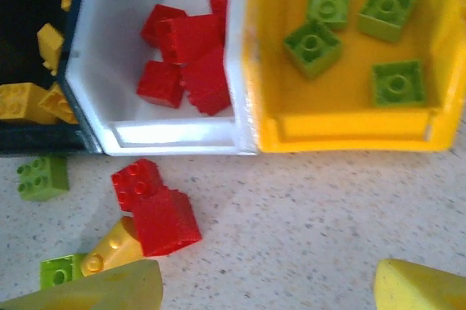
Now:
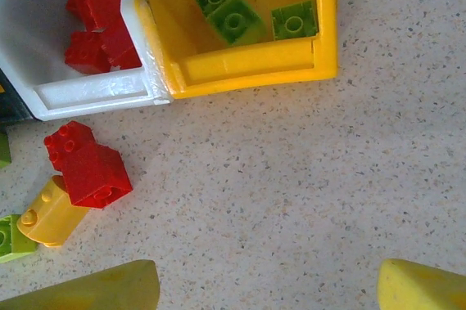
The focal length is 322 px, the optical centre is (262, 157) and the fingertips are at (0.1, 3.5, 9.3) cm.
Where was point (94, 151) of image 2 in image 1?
[167, 199]
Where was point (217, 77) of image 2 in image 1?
[315, 137]
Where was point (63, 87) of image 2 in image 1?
[141, 127]
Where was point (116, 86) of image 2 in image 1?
[200, 132]
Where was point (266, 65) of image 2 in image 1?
[372, 130]
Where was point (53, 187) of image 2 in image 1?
[123, 233]
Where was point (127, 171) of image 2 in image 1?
[196, 218]
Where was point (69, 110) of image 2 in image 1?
[143, 150]
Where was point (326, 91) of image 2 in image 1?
[424, 157]
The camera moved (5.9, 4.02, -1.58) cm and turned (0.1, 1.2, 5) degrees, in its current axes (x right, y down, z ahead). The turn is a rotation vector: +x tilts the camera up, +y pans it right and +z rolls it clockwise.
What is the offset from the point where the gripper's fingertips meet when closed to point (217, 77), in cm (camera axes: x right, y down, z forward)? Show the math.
Same point in image 1: (315, 137)
Lens distortion: small
Corrected for the turn = (315, 137) rotated by (-0.1, -1.2, -5) degrees = (306, 133)
Parallax in x = 306 − 217 = 89 px
Pixels from centre = 306 − 262 = 44 px
Depth = (focal length × move right − pixels from centre × move ahead) / parallax = (322 × 5.9 − 44 × (-1.58)) / 89 = (1899.8 − (-69.52)) / 89 = 1969.32 / 89 = 22.1 cm
Right of the camera = (x − centre x) × depth / focal length = (217 − 262) × 22.1 / 322 = -3.1 cm
Down from the camera = (y − centre y) × depth / focal length = (77 − 157) × 22.1 / 322 = -5.5 cm
From the fingertips = (right, down, depth) − fingertips = (-3.1, -5.5, 22.1) − (0.1, 3.5, 9.3) = (-3.2, -9.0, 12.8) cm
Between the fingers? no
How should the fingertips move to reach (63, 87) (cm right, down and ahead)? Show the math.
Same point in image 1: (141, 127)
Lens distortion: small
Corrected for the turn = (141, 127) rotated by (-0.1, -1.2, -5) degrees = (131, 138)
Parallax in x = 131 − 63 = 68 px
Pixels from centre = 131 − 262 = -131 px
Depth = (focal length × move right − pixels from centre × move ahead) / parallax = (322 × 5.9 − (-131) × (-1.58)) / 68 = (1899.8 − 206.98) / 68 = 1692.82 / 68 = 24.9 cm
Right of the camera ≈ -15.6 cm
Down from the camera ≈ -5.5 cm
From the fingertips = (right, down, depth) − fingertips = (-15.6, -5.5, 24.9) − (0.1, 3.5, 9.3) = (-15.7, -9.0, 15.6) cm
Between the fingers? no
